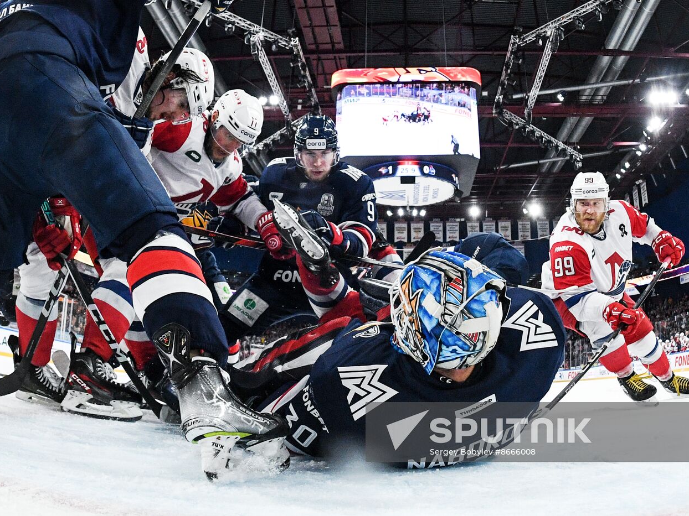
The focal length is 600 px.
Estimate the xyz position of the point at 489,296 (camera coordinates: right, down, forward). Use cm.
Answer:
(33, 9, 138)

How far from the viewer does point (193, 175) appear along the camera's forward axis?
2885 mm

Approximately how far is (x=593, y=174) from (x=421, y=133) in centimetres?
805

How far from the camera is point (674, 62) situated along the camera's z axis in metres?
13.3

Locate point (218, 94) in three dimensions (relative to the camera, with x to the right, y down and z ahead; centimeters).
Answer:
(-290, -377, 1387)

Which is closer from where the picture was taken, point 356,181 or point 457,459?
point 457,459

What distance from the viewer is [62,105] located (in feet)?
3.82

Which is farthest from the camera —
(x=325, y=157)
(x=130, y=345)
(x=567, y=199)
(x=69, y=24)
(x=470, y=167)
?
(x=567, y=199)

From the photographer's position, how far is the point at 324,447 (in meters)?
1.55

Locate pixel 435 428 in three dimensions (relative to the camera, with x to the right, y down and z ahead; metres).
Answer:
(0.22, 0.42, 1.49)

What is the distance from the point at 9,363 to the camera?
4.90m

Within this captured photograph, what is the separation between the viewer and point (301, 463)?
62.4 inches

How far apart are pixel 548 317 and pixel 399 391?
1.46ft

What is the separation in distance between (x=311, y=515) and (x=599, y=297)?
3.04m

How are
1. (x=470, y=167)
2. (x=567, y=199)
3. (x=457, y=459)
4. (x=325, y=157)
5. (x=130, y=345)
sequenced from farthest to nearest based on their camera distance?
(x=567, y=199) → (x=470, y=167) → (x=325, y=157) → (x=130, y=345) → (x=457, y=459)

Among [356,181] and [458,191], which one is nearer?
[356,181]

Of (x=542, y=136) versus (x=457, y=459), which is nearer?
(x=457, y=459)

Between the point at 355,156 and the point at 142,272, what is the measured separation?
1080 centimetres

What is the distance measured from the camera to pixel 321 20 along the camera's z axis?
10746 mm

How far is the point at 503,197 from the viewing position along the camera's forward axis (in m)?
20.0

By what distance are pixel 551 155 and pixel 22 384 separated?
679 inches

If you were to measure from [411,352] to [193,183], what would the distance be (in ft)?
5.90

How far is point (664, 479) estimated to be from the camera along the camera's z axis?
1.30 m
